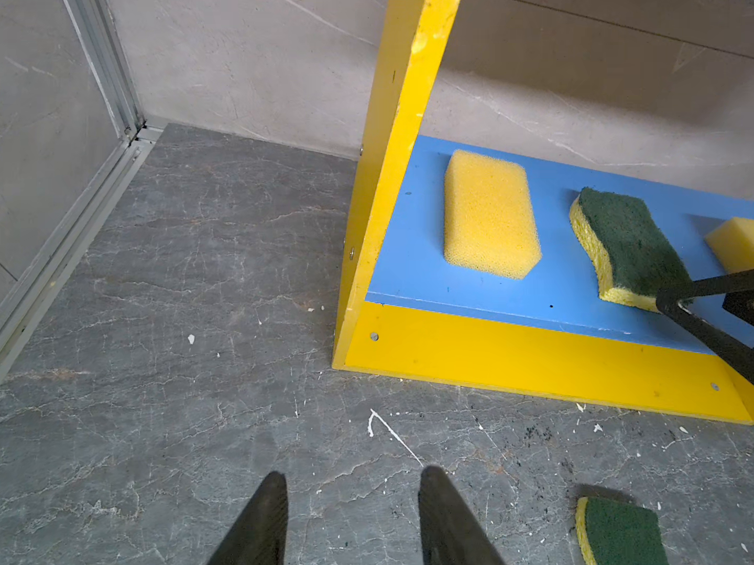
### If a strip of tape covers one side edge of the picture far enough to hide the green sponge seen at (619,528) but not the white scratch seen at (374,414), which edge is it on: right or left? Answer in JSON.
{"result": "right"}

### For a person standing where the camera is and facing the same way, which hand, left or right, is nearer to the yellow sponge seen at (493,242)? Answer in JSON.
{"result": "right"}

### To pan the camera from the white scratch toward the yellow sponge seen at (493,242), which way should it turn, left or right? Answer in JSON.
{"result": "right"}

